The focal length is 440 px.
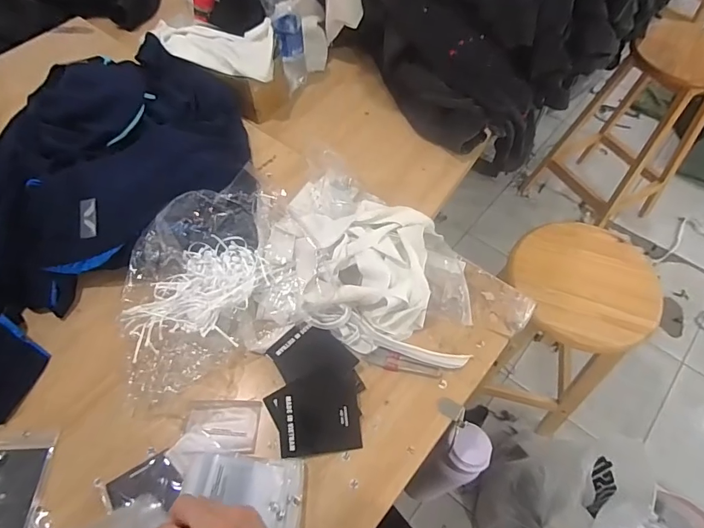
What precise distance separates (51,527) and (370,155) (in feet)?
2.398

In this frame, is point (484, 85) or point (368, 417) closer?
point (368, 417)

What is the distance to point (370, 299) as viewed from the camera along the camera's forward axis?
0.594m

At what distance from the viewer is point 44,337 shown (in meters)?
0.606

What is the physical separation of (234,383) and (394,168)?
0.486 metres

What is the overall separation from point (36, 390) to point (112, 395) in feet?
0.345

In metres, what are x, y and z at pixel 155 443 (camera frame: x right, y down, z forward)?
(-0.242, 0.221, 0.524)

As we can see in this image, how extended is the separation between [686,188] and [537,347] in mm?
953

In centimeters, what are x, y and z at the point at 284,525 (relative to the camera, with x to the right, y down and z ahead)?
(-7.5, 28.9, 47.2)

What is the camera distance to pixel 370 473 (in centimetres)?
51.2

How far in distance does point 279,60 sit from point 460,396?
2.342ft

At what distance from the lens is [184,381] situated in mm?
557

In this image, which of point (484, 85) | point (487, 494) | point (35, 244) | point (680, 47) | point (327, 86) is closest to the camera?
point (35, 244)

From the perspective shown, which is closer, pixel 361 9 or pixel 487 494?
pixel 361 9

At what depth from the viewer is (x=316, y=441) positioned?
75.2 cm

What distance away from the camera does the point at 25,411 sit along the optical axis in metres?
0.542

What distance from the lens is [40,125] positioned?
0.705m

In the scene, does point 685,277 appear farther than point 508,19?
Yes

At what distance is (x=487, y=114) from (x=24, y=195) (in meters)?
0.770

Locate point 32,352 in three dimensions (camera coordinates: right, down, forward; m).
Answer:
(-0.431, 0.119, 0.572)

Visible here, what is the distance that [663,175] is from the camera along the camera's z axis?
1518mm

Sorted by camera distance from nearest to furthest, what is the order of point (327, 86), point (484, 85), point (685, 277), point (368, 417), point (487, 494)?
1. point (368, 417)
2. point (484, 85)
3. point (327, 86)
4. point (487, 494)
5. point (685, 277)

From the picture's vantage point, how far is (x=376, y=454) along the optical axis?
20.56 inches
